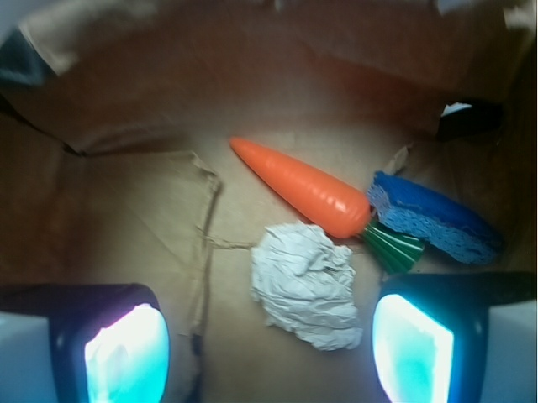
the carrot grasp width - 2.4 cm.
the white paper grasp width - 4.9 cm.
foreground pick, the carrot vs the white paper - The white paper.
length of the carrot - 8.3 cm.
